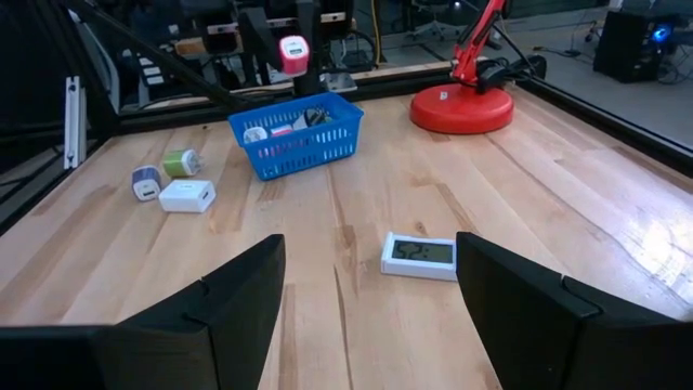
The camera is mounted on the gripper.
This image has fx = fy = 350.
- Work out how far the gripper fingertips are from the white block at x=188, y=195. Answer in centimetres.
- 32 centimetres
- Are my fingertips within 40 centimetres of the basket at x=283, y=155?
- Yep
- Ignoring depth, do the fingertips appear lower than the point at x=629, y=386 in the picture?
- Nope
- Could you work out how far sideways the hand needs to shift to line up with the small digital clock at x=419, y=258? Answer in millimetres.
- 49 millimetres right
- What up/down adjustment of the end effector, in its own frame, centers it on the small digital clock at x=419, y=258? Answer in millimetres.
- 91 millimetres down
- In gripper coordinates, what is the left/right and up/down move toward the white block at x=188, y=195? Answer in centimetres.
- 18 centimetres left and 8 centimetres down
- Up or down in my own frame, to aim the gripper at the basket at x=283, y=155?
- Down
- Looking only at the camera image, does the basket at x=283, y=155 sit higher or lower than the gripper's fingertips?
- Higher
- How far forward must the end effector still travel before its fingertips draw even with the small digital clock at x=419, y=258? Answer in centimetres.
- 15 centimetres
